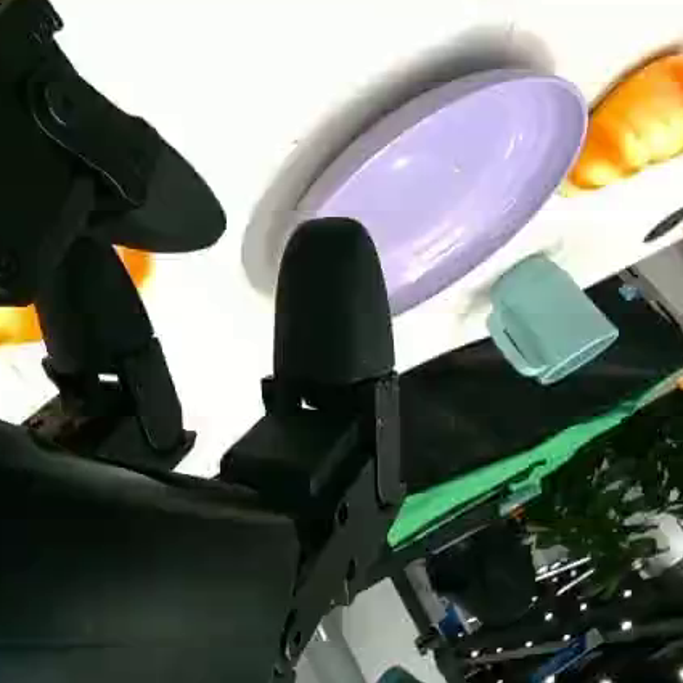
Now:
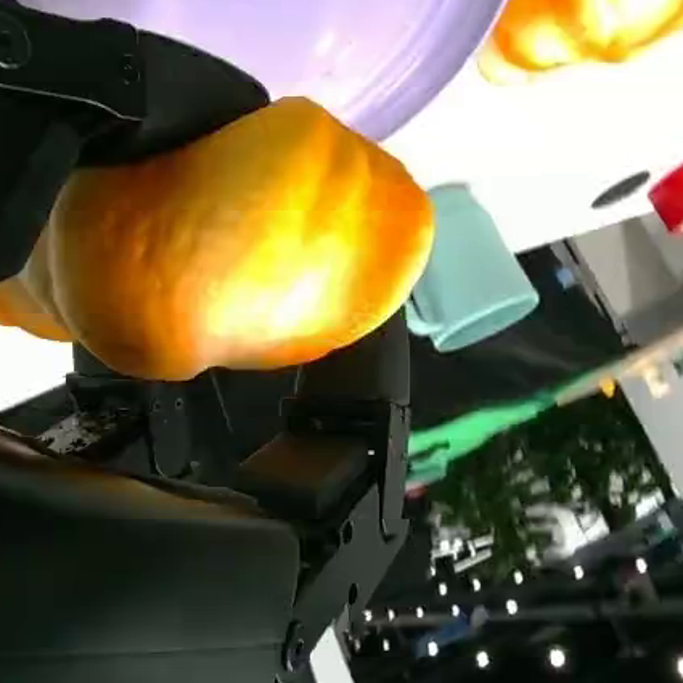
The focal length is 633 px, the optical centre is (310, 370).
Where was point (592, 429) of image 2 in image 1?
[677, 428]
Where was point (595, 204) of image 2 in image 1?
[647, 239]
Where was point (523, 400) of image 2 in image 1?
[607, 412]
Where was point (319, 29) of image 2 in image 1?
[451, 196]
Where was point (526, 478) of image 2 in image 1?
[618, 486]
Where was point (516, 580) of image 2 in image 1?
[625, 596]
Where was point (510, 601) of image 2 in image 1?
[623, 620]
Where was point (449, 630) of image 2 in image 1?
[563, 659]
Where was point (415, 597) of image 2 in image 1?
[521, 628]
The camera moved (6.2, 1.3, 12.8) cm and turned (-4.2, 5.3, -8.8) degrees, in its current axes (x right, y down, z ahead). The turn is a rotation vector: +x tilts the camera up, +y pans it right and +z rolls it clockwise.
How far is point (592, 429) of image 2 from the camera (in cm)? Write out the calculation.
In image 1: (677, 428)
Lens distortion: small
Without the rotation = (677, 428) rotated by (4.2, -5.3, 8.8) degrees = (592, 428)
Parallax in y = 428 - 429 = -1 px, too small to triangulate
Depth by eye ≈ 411.2 cm
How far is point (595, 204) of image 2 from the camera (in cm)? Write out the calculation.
In image 1: (647, 239)
Lens distortion: small
Without the rotation = (647, 239) rotated by (4.2, -5.3, 8.8) degrees = (598, 245)
Parallax in y = 245 - 204 = 41 px
Pixels from centre = 245 - 370 = -125 px
Depth = (focal length · move down - pixels from centre · move ahead) / parallax = (633 · 1.3 - (-125) · 12.8) / 41 = (822.9 - (-1600)) / 41 = 2422.9 / 41 = 59.1 cm
